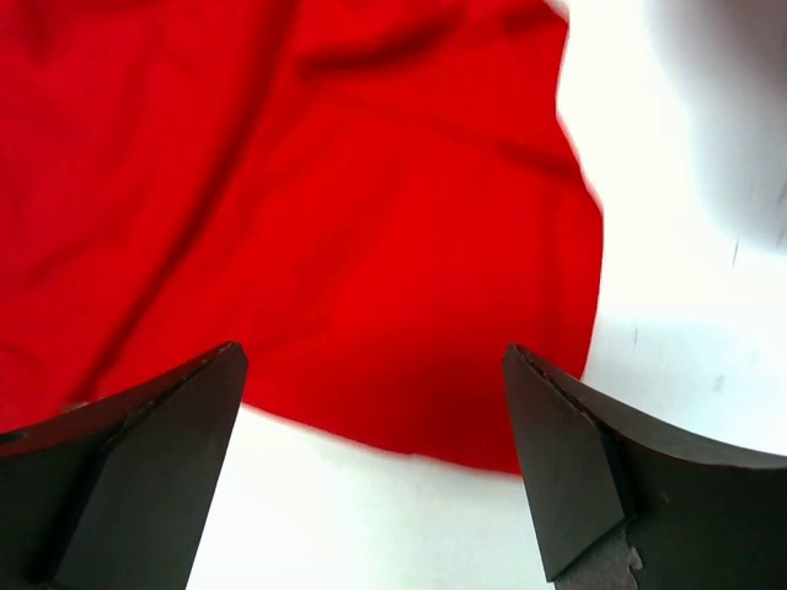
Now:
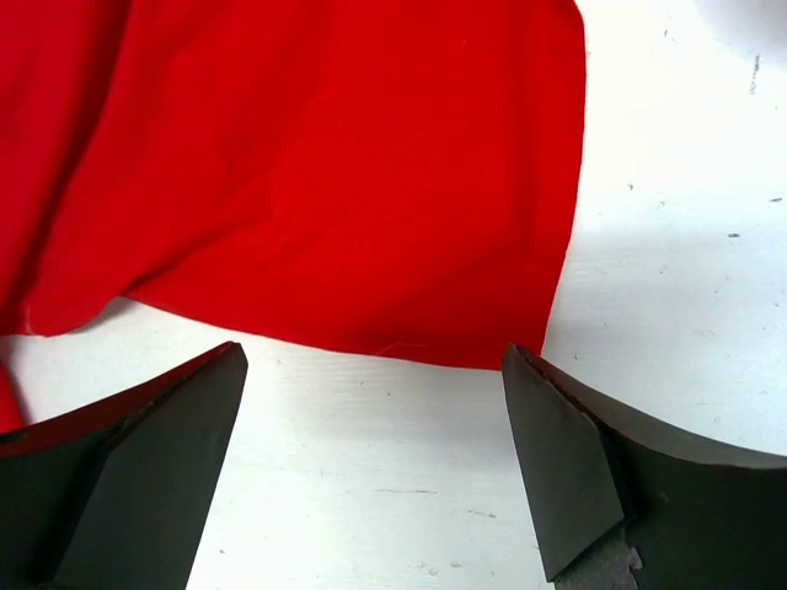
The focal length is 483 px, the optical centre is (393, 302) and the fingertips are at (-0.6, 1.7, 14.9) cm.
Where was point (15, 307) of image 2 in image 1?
[92, 384]
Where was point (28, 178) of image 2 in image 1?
[129, 280]
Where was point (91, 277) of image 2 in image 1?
[166, 364]
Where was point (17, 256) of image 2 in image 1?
[106, 341]
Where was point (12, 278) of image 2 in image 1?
[97, 359]
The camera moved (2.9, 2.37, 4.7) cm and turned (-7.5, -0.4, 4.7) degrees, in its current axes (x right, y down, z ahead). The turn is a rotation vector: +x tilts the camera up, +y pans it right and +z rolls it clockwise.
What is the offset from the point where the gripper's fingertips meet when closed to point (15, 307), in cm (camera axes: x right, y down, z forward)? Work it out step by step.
Same point in image 1: (92, 384)
Lens distortion: small
With the camera's turn undone = (92, 384) rotated by (7.5, 0.4, -4.7) degrees = (107, 343)
Shift in x = 107 − 15 = 92 px
Pixels from centre = 107 − 393 = -286 px
Depth = (focal length × move right − pixels from centre × move ahead) / shift = (483 × 2.9 − (-286) × 4.7) / 92 = (1400.7 − (-1344.2)) / 92 = 2744.9 / 92 = 29.8 cm
Right of the camera ≈ -23.7 cm
Down from the camera ≈ 0.3 cm
From the fingertips = (right, down, depth) − fingertips = (-23.7, 0.3, 29.8) − (-0.6, 1.7, 14.9) = (-23.1, -1.4, 14.9) cm
Is that point where the fingertips would close? no
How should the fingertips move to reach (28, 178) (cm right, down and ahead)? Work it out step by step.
Same point in image 1: (129, 280)
Lens distortion: small
With the camera's turn undone = (129, 280) rotated by (7.5, 0.4, -4.7) degrees = (127, 238)
Shift in x = 127 − 28 = 99 px
Pixels from centre = 127 − 393 = -266 px
Depth = (focal length × move right − pixels from centre × move ahead) / shift = (483 × 2.9 − (-266) × 4.7) / 99 = (1400.7 − (-1250.2)) / 99 = 2650.9 / 99 = 26.8 cm
Right of the camera ≈ -20.6 cm
Down from the camera ≈ -7.0 cm
From the fingertips = (right, down, depth) − fingertips = (-20.6, -7.0, 26.8) − (-0.6, 1.7, 14.9) = (-20.0, -8.7, 11.9) cm
Is that point where the fingertips would close? no
